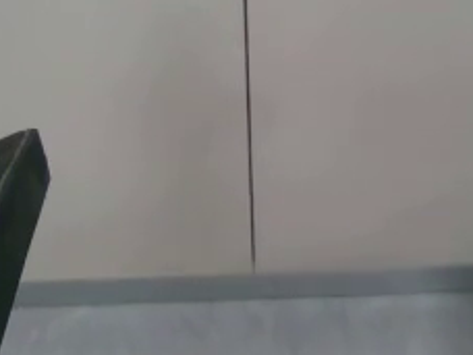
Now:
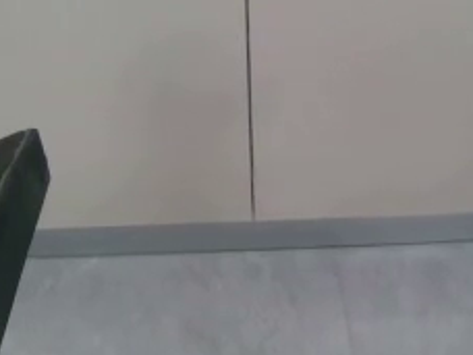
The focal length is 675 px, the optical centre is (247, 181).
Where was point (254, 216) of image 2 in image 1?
[253, 266]
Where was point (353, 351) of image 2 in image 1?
out of view
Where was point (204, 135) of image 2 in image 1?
[200, 186]
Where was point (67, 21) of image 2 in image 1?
[48, 68]
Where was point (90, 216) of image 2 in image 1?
[77, 269]
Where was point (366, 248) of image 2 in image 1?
[374, 296]
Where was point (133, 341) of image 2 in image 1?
out of view
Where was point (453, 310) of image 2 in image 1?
out of view
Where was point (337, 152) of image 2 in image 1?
[344, 203]
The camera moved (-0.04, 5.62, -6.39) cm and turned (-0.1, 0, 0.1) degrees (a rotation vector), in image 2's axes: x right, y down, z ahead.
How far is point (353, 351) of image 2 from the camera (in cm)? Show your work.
Match in image 1: out of view, so can't triangulate
Depth by eye ≈ 83.5 cm
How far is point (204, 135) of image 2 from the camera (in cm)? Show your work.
Match in image 1: (200, 186)
Lens distortion: small
Without the rotation = (200, 186) rotated by (0.1, 0, -0.1) degrees = (200, 185)
Disparity in y = 185 − 135 = 50 px
Pixels from centre = 185 − 181 = 4 px
Depth = (focal length × move down − pixels from centre × move ahead) / disparity = (675 × 5.62 − 4 × (-6.39)) / 50 = (3793.5 − (-25.56)) / 50 = 3819.06 / 50 = 76.4 cm
